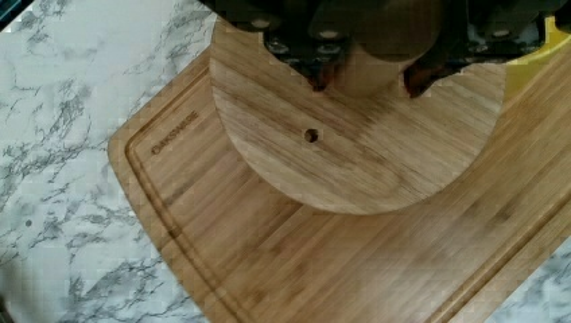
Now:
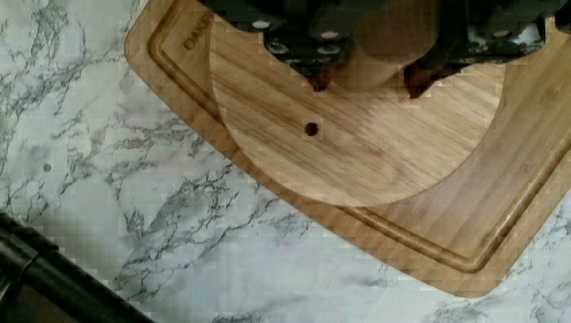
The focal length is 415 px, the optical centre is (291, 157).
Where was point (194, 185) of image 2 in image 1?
[130, 266]
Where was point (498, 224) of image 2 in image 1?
out of view
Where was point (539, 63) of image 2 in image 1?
[437, 228]
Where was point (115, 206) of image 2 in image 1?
[66, 269]
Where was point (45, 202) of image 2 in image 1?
[16, 251]
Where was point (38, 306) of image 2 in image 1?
out of view
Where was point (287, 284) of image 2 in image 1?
out of view
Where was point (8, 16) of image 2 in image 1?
[44, 101]
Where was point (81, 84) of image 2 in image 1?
[75, 162]
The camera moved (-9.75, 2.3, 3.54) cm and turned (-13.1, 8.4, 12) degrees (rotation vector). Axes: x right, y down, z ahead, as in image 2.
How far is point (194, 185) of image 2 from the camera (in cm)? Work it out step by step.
Same point in image 1: (130, 266)
Lens distortion: small
Corrected for the turn = (130, 266) rotated by (13.1, -8.4, -12) degrees = (82, 211)
Shift in x = 82 - 194 = -112 px
Pixels from centre = 82 - 291 = -209 px
Depth = (focal length * move right - pixels from centre * move ahead) / shift = (415 * (-9.75) - (-209) * 3.54) / (-112) = (-4046.25 - (-739.86)) / (-112) = -3306.39 / (-112) = 29.5 cm
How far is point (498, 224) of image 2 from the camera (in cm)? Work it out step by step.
Same point in image 1: out of view, so can't triangulate
Estimated depth: about 26.3 cm
